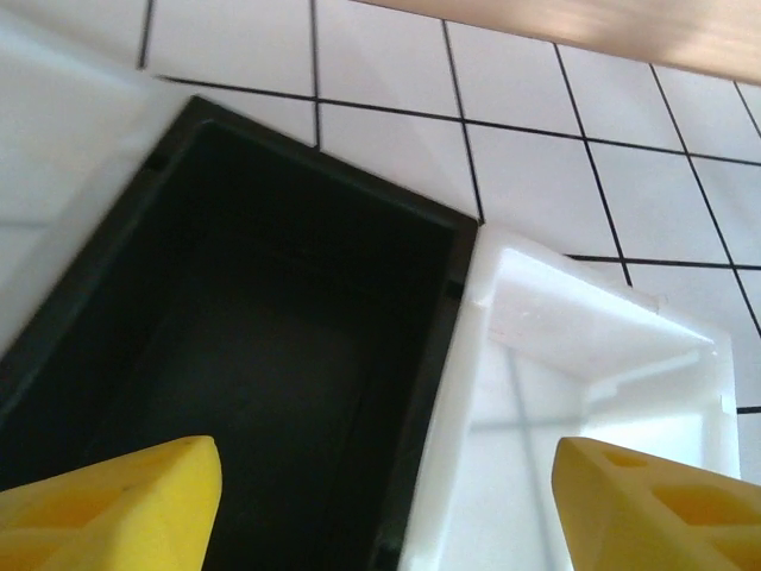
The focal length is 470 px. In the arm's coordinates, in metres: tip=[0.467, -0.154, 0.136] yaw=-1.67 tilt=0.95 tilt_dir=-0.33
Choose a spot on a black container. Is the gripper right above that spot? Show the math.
Black container: pixel (238, 321)
Going straight down, the gripper lands at: (298, 488)
Gap right in the image ~ -0.033 m
Gap up in the image ~ 0.072 m
Image right, in the arm's axes = (cos(yaw), sin(yaw)) = (cos(-1.67), sin(-1.67)) = (-0.099, -0.995)
Image up, in the arm's axes = (-sin(yaw), cos(yaw)) = (0.995, -0.099)
Move = gap right * image right + gap up * image up = -0.033 * (-0.099, -0.995) + 0.072 * (0.995, -0.099) = (0.075, 0.026) m
Goal = tip + move = (0.467, -0.154) + (0.075, 0.026) = (0.542, -0.128) m
Distance to move = sqrt(0.075**2 + 0.026**2) = 0.079 m
Lined up (within 0.02 m)? 0.079 >= 0.02, so no
